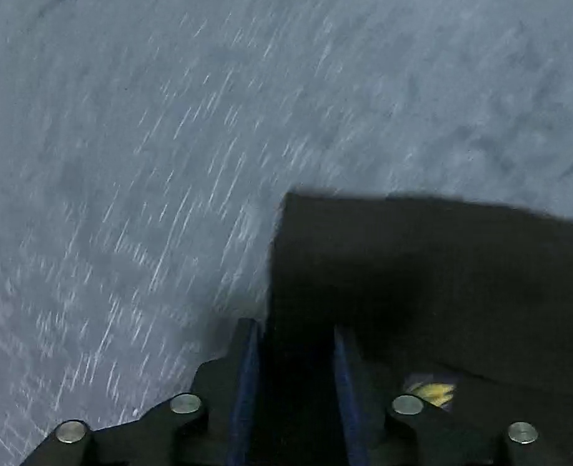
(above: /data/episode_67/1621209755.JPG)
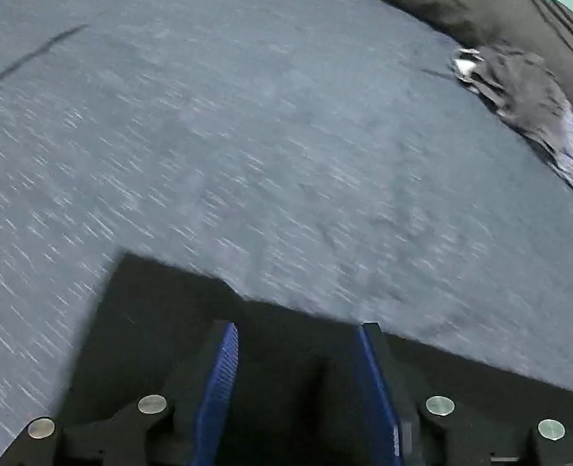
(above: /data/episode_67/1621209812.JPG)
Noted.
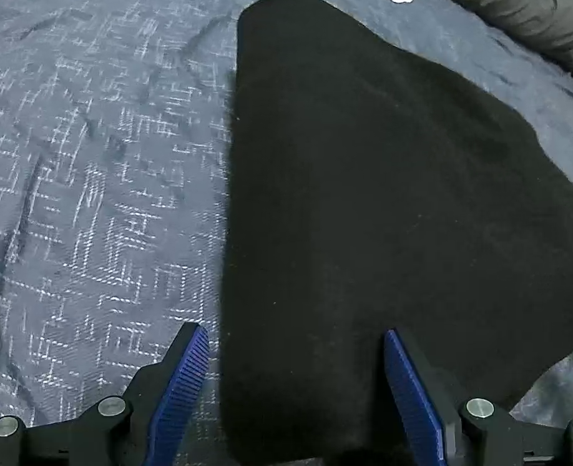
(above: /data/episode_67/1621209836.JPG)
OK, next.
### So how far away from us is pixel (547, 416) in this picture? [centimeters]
21.3 centimetres

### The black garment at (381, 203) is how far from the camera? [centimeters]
15.3 centimetres

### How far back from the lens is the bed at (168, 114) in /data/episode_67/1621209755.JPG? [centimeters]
20.2 centimetres

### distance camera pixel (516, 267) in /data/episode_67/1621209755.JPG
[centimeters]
16.7 centimetres

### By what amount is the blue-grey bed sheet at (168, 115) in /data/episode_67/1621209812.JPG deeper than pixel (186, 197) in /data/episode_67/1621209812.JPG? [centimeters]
3.9 centimetres

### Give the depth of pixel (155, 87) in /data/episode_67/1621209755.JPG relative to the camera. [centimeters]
20.8 centimetres

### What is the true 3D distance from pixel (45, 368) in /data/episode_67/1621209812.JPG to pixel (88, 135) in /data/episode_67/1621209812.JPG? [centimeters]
17.1 centimetres

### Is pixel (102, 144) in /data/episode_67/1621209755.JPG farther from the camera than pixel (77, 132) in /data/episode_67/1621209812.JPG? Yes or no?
No

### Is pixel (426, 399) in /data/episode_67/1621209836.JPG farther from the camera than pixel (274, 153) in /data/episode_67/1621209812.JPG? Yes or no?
No

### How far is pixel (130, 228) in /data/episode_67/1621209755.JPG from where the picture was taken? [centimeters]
17.7 centimetres

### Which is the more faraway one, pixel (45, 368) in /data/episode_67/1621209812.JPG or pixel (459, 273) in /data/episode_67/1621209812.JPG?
Pixel (459, 273) in /data/episode_67/1621209812.JPG

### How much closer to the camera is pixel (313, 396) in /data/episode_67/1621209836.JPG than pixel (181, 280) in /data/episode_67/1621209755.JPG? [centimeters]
6.4 centimetres

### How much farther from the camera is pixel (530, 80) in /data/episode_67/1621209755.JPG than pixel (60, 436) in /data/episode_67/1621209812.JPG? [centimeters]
17.6 centimetres

